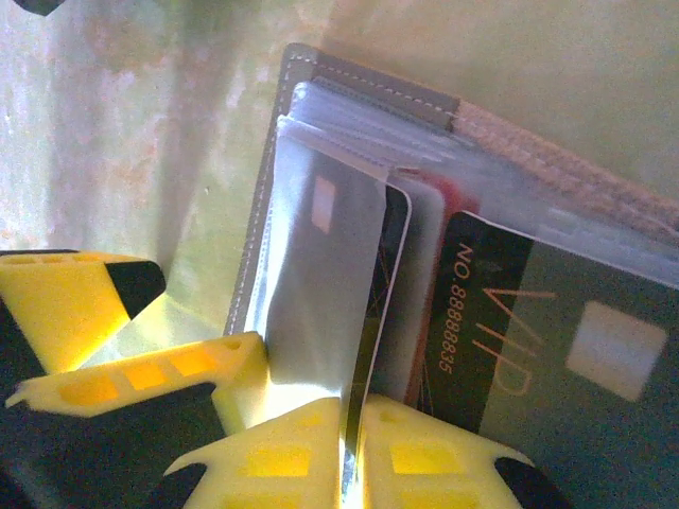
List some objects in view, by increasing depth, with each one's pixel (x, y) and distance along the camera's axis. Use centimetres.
1. black VIP card: [564, 360]; 6.7 cm
2. gray card holder wallet: [644, 220]; 6.9 cm

